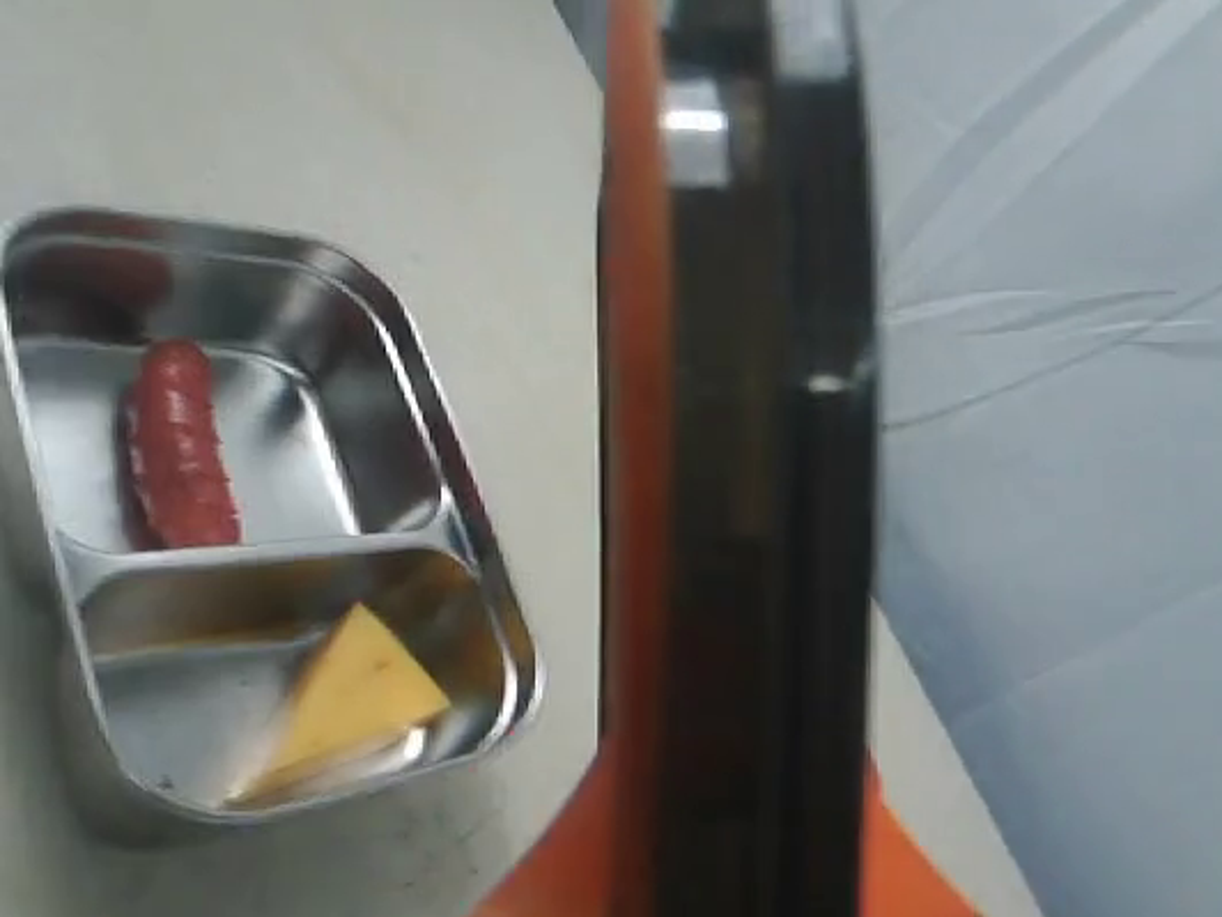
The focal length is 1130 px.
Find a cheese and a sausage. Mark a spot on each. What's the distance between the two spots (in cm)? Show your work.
Cheese: at (364, 690), depth ≈ 39.3 cm
Sausage: at (175, 465), depth ≈ 39.5 cm
Gap across the image ≈ 10.2 cm
Depth gap = 39.5 − 39.3 = 0.2 cm
Distance = √(gap across the image² + depth gap²) = √(10.2² + 0.2²) = 10.2 cm
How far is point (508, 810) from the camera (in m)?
0.45
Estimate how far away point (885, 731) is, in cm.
65.3
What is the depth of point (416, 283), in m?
0.57
